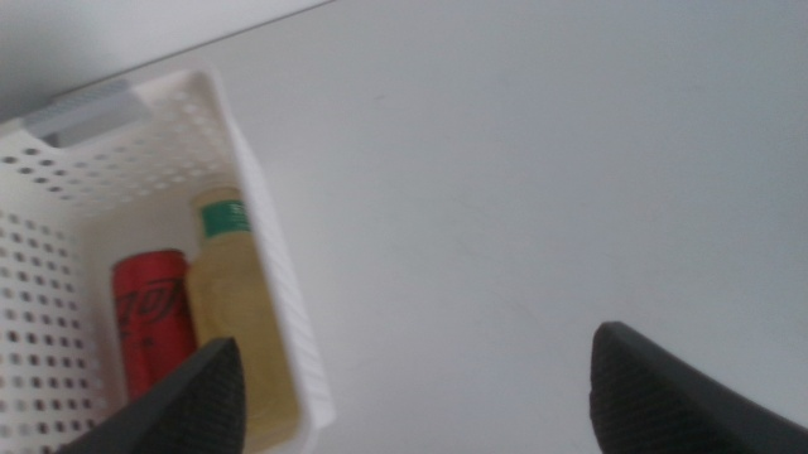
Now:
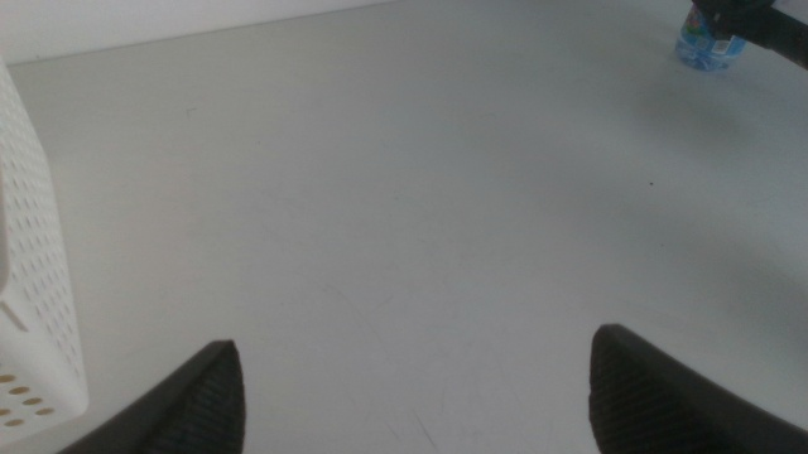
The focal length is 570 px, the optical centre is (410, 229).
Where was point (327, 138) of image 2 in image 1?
[522, 129]
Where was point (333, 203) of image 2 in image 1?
[535, 215]
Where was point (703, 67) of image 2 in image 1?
out of view
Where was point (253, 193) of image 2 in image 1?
[454, 203]
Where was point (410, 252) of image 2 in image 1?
[616, 276]
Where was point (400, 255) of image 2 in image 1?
[606, 278]
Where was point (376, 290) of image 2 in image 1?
[584, 319]
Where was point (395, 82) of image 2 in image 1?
[592, 44]
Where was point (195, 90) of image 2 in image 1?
[379, 68]
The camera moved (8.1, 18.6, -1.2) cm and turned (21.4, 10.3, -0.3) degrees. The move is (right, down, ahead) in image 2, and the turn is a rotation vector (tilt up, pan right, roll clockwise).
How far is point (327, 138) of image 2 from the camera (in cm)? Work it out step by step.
Match in image 1: (522, 129)
Lens distortion: small
Without the rotation = (522, 129) rotated by (-21.4, -10.3, 0.3) degrees = (417, 345)
Parallax in y = 345 - 138 = 207 px
Pixels from centre = 345 - 229 = 116 px
Depth = (focal length * move down - pixels from centre * move ahead) / parallax = (570 * 18.6 - 116 * (-1.2)) / 207 = (10602 - (-139.2)) / 207 = 10741.2 / 207 = 51.9 cm
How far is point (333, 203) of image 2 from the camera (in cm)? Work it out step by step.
Match in image 1: (535, 215)
Lens distortion: small
Without the rotation = (535, 215) rotated by (-21.4, -10.3, 0.3) degrees = (433, 435)
Parallax in y = 435 - 203 = 232 px
Pixels from centre = 435 - 229 = 206 px
Depth = (focal length * move down - pixels from centre * move ahead) / parallax = (570 * 18.6 - 206 * (-1.2)) / 232 = (10602 - (-247.2)) / 232 = 10849.2 / 232 = 46.8 cm
